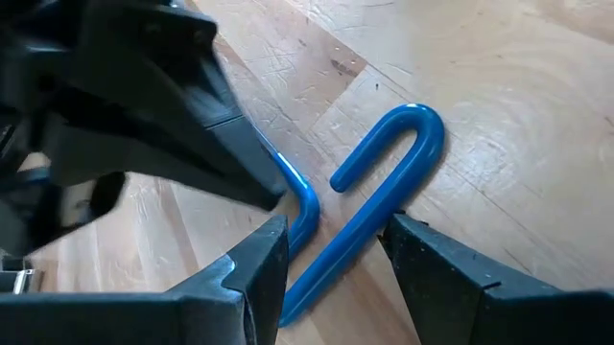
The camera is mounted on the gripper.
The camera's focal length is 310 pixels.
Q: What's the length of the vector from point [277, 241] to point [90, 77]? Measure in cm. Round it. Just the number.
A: 8
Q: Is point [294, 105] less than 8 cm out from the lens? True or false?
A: False.
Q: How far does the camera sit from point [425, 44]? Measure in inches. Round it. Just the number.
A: 4
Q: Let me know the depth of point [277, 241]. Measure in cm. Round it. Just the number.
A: 8
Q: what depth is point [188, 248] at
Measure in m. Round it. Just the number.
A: 0.14
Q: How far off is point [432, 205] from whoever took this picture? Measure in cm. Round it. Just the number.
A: 9
